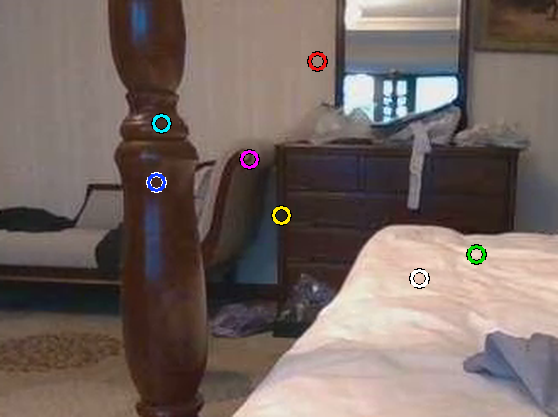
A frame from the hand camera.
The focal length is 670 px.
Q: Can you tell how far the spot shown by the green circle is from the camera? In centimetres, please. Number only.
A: 143
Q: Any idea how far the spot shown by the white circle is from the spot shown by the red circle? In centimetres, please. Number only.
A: 278
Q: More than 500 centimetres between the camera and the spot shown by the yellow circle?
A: Nope
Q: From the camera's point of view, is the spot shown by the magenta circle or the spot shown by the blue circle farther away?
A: spot shown by the magenta circle
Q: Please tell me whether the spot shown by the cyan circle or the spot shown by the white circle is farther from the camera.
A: spot shown by the white circle
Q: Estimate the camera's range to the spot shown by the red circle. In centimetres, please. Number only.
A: 373
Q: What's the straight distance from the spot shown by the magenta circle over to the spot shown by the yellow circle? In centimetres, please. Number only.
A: 37
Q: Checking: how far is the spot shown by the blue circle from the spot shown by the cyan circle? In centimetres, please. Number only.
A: 6
